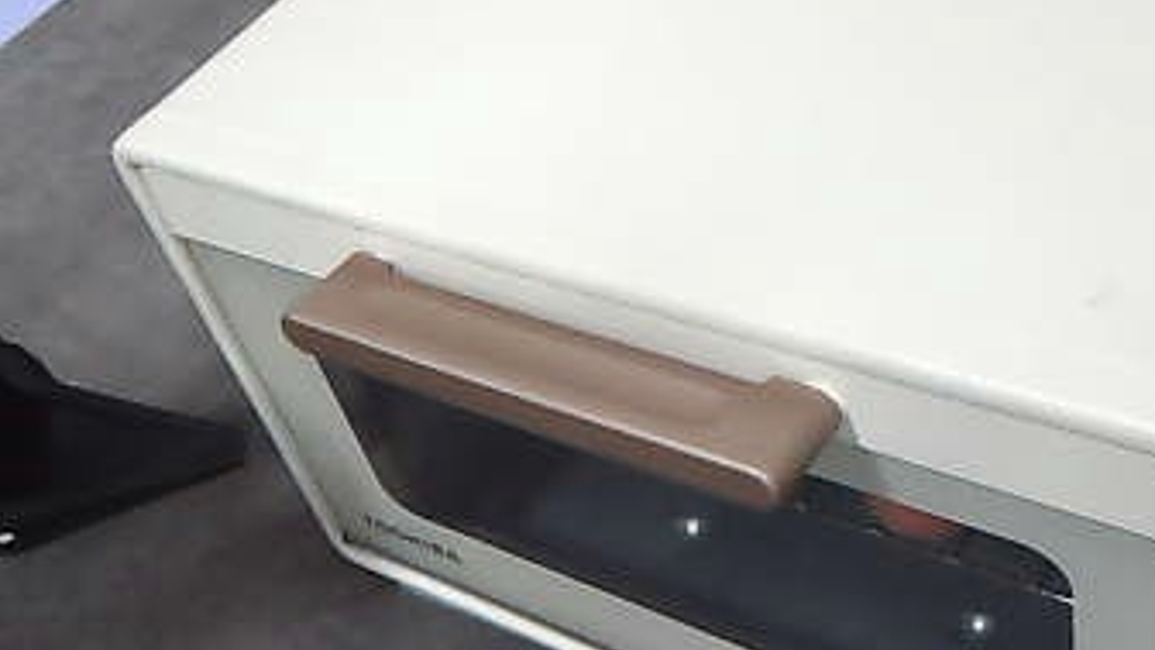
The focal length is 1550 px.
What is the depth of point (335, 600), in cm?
55.2
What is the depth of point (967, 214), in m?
0.319
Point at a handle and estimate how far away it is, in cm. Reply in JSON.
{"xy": [733, 438], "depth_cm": 30.9}
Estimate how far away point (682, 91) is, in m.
0.371
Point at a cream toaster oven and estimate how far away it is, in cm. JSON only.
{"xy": [902, 276], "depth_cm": 31.0}
